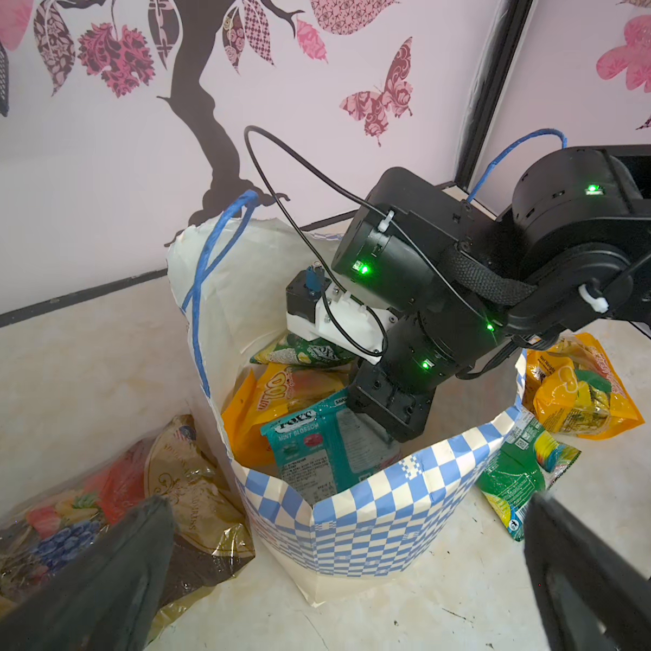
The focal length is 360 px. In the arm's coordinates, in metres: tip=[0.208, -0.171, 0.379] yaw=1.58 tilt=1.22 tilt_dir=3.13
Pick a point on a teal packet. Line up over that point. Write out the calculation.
Teal packet: pixel (332, 448)
Going straight down, the gripper lands at: (319, 636)
Gap right in the picture ≈ 0.006 m
Gap up in the picture ≈ 0.126 m
Picture right, in the arm's axes = (cos(yaw), sin(yaw)) = (cos(1.58), sin(1.58)) = (-0.009, 1.000)
Picture up, in the arm's axes = (-sin(yaw), cos(yaw)) = (-1.000, -0.009)
Move = gap right * picture right + gap up * picture up = 0.006 * (-0.009, 1.000) + 0.126 * (-1.000, -0.009) = (-0.126, 0.005) m
Goal = tip + move = (0.208, -0.171) + (-0.126, 0.005) = (0.082, -0.166) m
Length of the move = sqrt((-0.126)^2 + 0.005^2) = 0.126 m
Lined up to begin with (within 0.02 m)? 0.126 >= 0.02, so no
